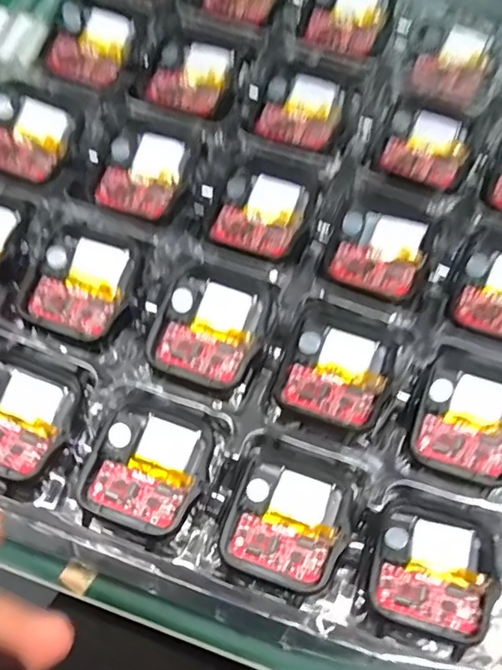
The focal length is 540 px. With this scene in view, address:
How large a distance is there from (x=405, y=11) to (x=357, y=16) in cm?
2.2

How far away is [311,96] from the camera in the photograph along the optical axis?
25.9 centimetres

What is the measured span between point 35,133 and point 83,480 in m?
0.149

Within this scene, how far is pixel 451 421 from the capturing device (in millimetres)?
190

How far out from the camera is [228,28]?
0.274 m

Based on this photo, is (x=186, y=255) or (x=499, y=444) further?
(x=186, y=255)

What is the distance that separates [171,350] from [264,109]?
0.383 feet

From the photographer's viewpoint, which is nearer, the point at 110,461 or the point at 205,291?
the point at 110,461

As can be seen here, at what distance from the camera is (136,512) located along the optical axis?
16.4 centimetres

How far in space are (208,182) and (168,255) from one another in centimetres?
3.7

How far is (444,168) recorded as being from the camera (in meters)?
0.242

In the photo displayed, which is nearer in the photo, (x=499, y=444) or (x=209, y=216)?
(x=499, y=444)

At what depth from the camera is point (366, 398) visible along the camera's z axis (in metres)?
0.188

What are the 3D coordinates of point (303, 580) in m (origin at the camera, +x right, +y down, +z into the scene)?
(0.016, 0.077, 0.156)

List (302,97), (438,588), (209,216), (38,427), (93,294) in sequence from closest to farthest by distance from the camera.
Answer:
(438,588) < (38,427) < (93,294) < (209,216) < (302,97)

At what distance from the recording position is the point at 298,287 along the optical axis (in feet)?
0.679

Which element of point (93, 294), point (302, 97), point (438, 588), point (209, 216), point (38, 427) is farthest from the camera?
point (302, 97)

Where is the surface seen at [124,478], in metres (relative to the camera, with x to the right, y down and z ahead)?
(-0.042, 0.048, 0.171)

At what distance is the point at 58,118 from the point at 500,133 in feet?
0.594

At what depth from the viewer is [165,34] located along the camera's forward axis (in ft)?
0.883

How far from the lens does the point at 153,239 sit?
21.5 centimetres

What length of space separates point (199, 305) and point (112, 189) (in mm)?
63

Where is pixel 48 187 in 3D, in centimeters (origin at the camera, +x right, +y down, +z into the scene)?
(-8.0, -5.3, 22.7)
